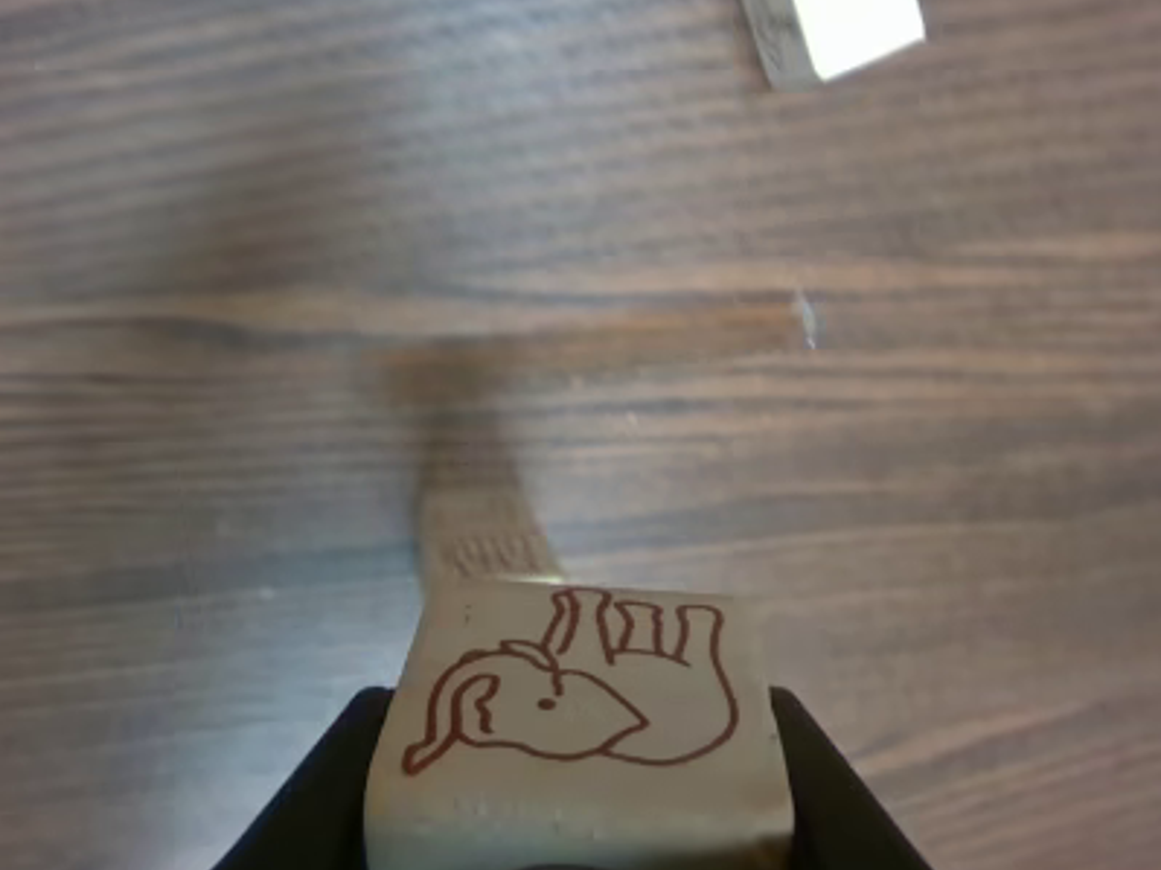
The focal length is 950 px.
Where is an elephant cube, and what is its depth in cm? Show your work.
Location: (577, 784)
Edges: (376, 756), (781, 756)
Size in pixels = 781 - 376 = 405 px
True size ≈ 3.2 cm
Depth = focal length · true size / size in pixels = 950 · 3.2 / 405 = 7.5 cm
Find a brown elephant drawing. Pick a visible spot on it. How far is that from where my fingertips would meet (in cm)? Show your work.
Where the fingertips would meet: pixel (540, 744), depth ≈ 9.5 cm
Brown elephant drawing: pixel (615, 693), depth ≈ 8.0 cm
Forward = object depth - fingertip depth = 8.0 - 9.5 = -1.5 cm
Right of the fingertips ≈ 0.7 cm
Down from the fingertips ≈ -1.0 cm
Straight-line distance = √(forward² + right² + down²) = √((-1.5)² + 0.7² + (-1.0)²) = 1.9 cm
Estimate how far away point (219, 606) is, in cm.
26.1
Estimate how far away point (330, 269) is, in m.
0.24
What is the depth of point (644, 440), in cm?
27.2
